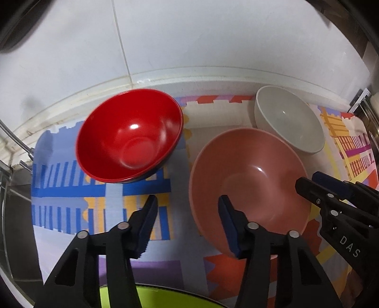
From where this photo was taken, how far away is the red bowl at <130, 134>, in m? 0.173 m
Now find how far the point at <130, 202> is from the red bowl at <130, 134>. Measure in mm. 83 mm
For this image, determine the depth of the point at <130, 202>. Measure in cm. 15.4 cm
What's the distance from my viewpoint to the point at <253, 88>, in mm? 212 mm
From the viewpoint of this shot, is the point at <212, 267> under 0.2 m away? yes
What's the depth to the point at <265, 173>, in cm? 15.0 cm
